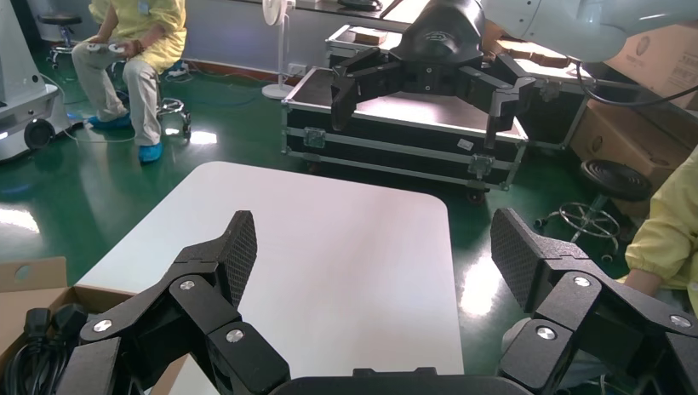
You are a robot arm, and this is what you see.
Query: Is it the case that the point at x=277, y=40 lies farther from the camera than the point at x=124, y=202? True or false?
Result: true
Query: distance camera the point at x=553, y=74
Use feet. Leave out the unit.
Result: 8.0
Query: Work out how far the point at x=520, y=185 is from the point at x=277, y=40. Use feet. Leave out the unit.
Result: 7.8
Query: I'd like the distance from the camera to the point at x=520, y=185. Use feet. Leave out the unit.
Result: 7.9
